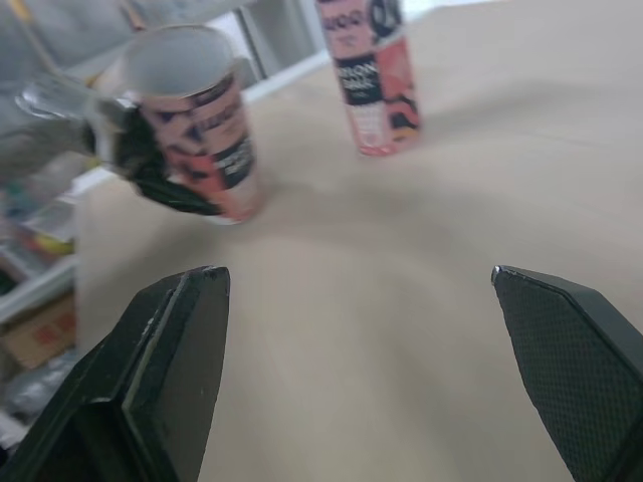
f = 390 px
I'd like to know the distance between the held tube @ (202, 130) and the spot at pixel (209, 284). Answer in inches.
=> Around 8.8 inches
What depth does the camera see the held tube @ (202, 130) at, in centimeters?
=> Around 27.7 centimeters
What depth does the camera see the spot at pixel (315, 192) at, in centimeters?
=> Around 35.4 centimeters
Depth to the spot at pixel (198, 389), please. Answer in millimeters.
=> Around 71 millimeters
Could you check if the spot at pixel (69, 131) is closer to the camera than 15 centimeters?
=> No
